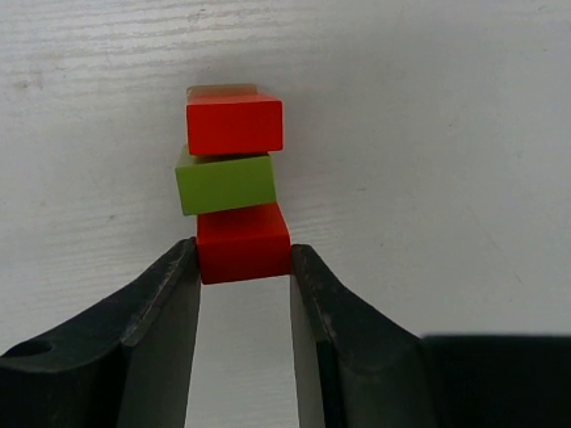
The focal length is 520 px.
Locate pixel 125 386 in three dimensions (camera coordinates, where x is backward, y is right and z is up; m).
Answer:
(-0.064, -0.020, -0.022)

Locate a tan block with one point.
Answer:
(222, 89)

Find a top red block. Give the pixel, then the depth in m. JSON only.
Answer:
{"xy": [243, 243], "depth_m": 0.139}

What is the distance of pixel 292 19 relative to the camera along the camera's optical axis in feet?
0.631

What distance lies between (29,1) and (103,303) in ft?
0.452

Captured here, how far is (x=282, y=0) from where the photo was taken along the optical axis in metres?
0.190

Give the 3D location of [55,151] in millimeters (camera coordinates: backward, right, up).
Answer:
(-194, -89, 24)

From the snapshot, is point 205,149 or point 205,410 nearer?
point 205,149

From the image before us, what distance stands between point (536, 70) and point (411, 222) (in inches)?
3.14

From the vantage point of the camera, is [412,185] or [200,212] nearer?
[200,212]

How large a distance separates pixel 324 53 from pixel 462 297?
0.124 metres

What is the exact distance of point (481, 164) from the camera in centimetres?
21.8

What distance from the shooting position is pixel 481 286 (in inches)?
9.22

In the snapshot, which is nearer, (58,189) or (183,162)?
(183,162)

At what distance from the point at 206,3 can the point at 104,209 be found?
0.089 meters

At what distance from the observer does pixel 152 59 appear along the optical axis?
0.622 ft

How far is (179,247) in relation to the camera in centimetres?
13.7

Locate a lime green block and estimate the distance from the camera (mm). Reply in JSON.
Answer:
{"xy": [225, 181], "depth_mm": 132}

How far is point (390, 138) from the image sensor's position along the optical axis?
0.689 ft

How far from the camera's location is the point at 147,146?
19.8cm
